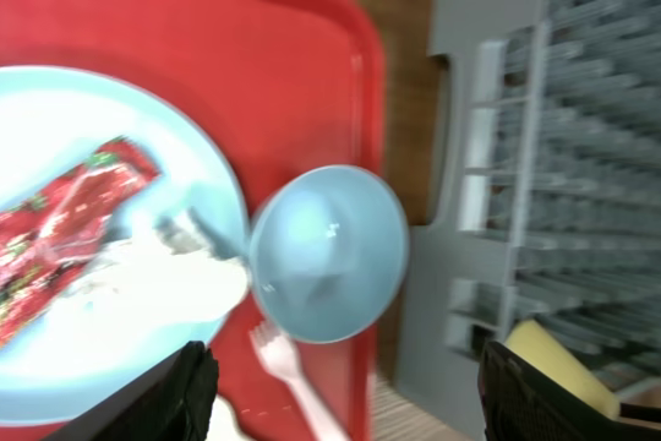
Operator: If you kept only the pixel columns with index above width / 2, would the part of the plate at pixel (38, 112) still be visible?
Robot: no
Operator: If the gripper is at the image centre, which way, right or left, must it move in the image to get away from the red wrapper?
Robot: right
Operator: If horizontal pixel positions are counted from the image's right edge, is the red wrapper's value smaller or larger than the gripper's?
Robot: larger
